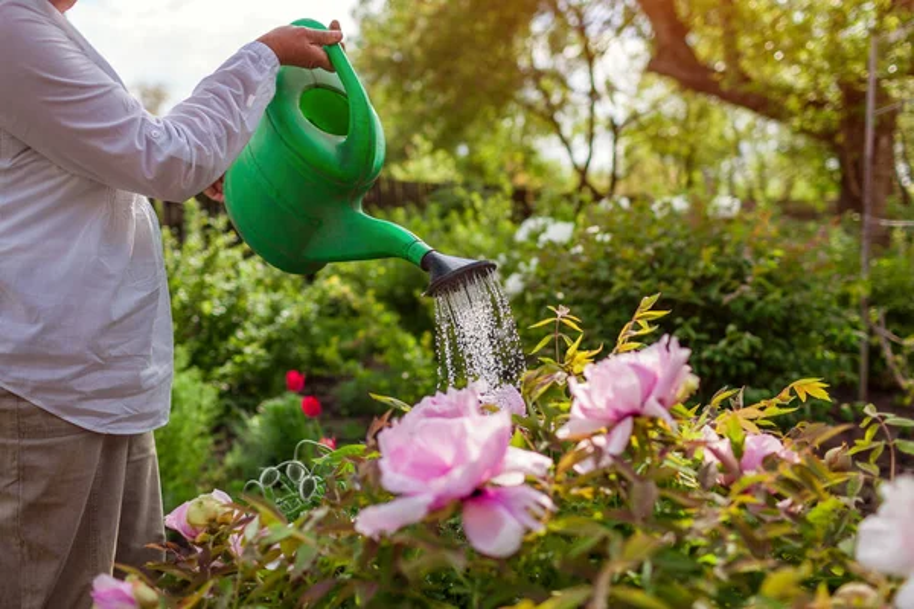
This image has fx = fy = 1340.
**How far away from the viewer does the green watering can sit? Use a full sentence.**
The distance from the camera to the green watering can comes out to 2.04 metres.

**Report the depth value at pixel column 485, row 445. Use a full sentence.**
Pixel column 485, row 445 has a depth from the camera of 1.46 metres.

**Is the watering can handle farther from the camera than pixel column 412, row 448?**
Yep.

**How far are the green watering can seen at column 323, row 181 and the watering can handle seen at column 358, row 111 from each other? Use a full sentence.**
A straight line from the green watering can seen at column 323, row 181 to the watering can handle seen at column 358, row 111 would be 0.12 metres long.

